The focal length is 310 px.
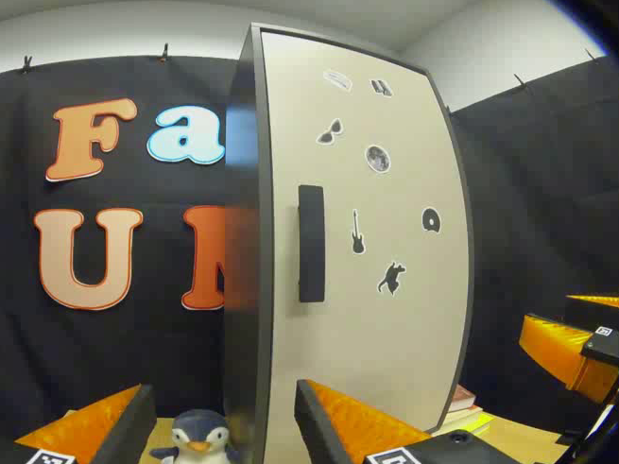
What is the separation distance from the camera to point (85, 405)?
57.0cm

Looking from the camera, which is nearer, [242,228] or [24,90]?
[242,228]

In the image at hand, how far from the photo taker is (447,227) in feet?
1.531

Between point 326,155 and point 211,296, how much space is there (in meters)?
0.545

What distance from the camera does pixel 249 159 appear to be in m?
0.434

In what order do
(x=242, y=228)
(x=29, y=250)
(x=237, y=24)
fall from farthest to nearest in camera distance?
(x=237, y=24) > (x=29, y=250) > (x=242, y=228)

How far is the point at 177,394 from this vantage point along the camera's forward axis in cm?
67.7

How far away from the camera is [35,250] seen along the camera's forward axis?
57.6cm

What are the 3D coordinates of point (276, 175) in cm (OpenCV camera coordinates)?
(-4.0, -8.2, 37.4)

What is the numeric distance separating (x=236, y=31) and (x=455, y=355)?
1.392 metres

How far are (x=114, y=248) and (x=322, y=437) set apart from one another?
77.8 centimetres

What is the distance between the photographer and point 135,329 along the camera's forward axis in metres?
0.663

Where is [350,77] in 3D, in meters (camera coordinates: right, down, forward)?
(0.087, -0.291, 0.446)

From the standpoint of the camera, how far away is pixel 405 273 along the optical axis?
419 millimetres

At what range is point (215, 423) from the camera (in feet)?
1.268

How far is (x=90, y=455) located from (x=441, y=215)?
0.516 metres

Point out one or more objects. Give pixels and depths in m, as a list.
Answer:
- plush penguin [200,453]: 0.353 m

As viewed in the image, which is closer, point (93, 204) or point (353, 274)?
point (353, 274)
